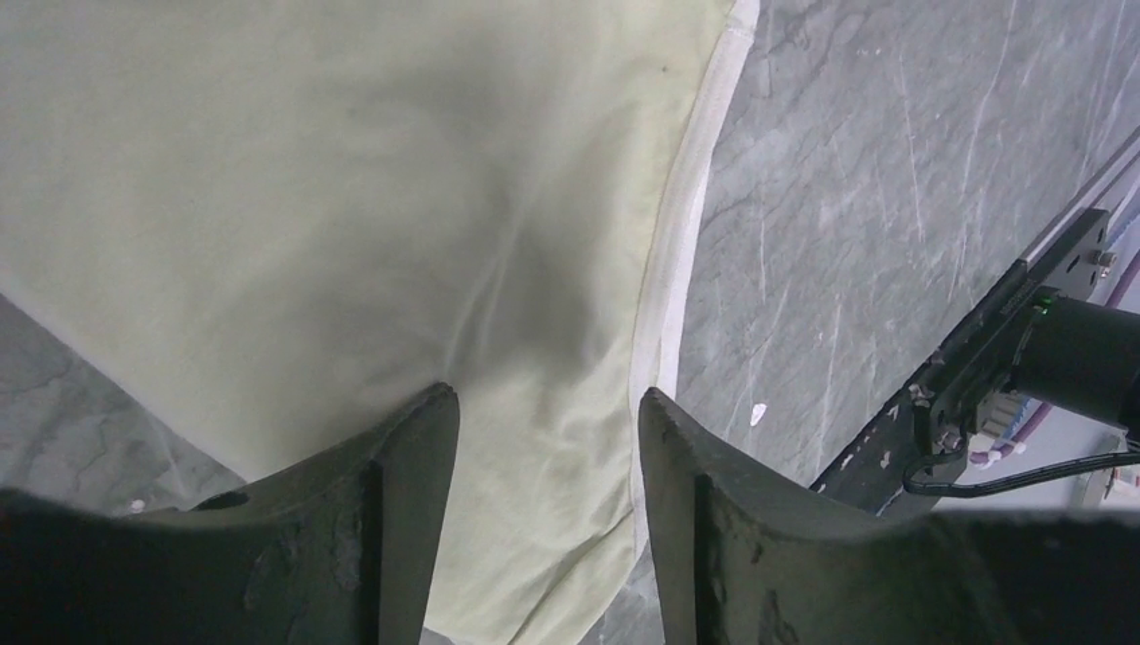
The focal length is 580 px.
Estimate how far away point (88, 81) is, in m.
0.093
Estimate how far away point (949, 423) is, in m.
0.330
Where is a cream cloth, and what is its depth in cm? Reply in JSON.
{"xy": [350, 198], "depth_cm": 11.9}
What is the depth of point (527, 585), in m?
0.179
